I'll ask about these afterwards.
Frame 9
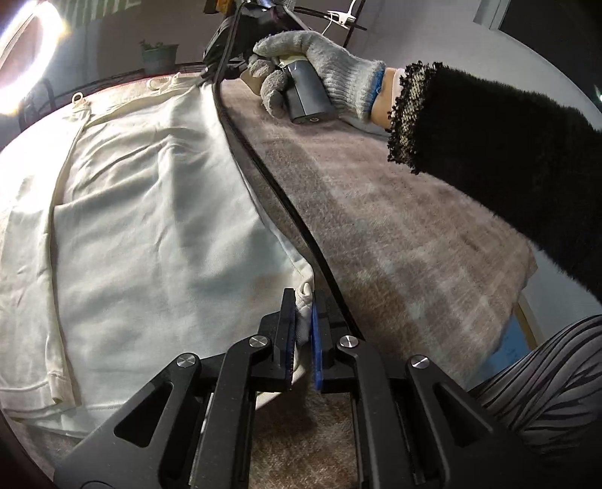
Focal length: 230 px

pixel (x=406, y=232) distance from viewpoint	8.7 in
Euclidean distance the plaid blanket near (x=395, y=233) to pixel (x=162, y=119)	12.0 in
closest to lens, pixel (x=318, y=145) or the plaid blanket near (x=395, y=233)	The plaid blanket near (x=395, y=233)
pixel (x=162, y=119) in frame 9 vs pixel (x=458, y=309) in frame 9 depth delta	2.1 in
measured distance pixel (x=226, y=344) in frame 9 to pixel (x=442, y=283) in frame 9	7.6 in
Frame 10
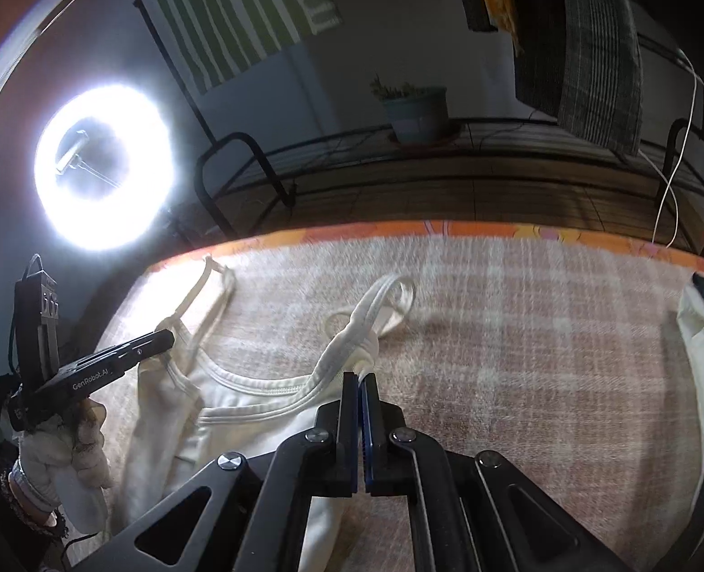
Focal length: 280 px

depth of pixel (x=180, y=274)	13.8 in
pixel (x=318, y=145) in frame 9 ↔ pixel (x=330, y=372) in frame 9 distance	10.3 in
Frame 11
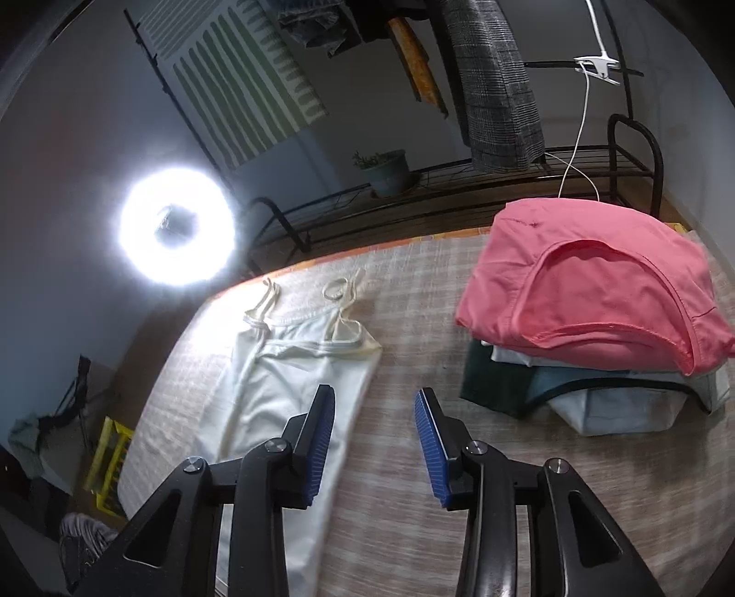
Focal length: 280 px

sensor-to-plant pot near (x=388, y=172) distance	30.3 in
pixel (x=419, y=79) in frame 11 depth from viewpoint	20.0 in
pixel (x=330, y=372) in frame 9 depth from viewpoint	2.7 in
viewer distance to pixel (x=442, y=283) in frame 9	7.5 in
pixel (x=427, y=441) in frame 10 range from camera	2.8 in
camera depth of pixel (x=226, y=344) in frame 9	4.4 in
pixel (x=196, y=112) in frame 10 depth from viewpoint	25.0 in
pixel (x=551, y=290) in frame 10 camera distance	5.8 in
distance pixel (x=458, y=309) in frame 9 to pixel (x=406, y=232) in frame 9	3.7 in
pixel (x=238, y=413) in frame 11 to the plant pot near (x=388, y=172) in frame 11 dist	29.4 in
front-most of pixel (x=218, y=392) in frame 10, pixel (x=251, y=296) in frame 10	Pixel (x=218, y=392) in frame 10
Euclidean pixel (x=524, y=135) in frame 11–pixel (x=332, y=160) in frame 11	44.8 in
